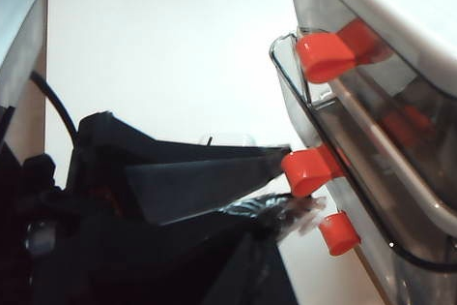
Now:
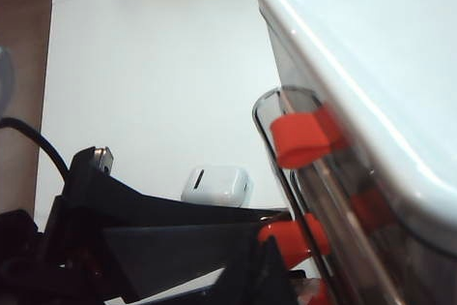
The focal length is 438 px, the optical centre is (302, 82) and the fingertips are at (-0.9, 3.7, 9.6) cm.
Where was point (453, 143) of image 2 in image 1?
out of view
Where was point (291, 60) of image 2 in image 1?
out of view
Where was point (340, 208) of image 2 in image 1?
[363, 125]
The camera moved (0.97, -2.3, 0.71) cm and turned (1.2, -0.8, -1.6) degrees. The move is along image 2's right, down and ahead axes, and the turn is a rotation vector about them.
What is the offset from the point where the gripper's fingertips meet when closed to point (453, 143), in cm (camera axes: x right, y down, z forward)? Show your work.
In image 1: out of view, so can't triangulate
Depth ~ 8.9 cm
Right of the camera = (x - centre x) * depth / focal length = (453 - 302) * 8.9 / 438 = 3.1 cm
Down from the camera = (y - centre y) * depth / focal length = (143 - 82) * 8.9 / 438 = 1.2 cm
Offset = (right, down, depth) - fingertips = (3.1, 1.2, 8.9) - (-0.9, 3.7, 9.6) = (4.0, -2.5, -0.7) cm
Between the fingers? no
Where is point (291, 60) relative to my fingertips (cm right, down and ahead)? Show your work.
In image 1: out of view, so can't triangulate
Depth ~ 14.3 cm
Right of the camera = (x - centre x) * depth / focal length = (291 - 302) * 14.3 / 438 = -0.4 cm
Down from the camera = (y - centre y) * depth / focal length = (60 - 82) * 14.3 / 438 = -0.7 cm
Offset = (right, down, depth) - fingertips = (-0.4, -0.7, 14.3) - (-0.9, 3.7, 9.6) = (0.5, -4.4, 4.7) cm
Between the fingers? no
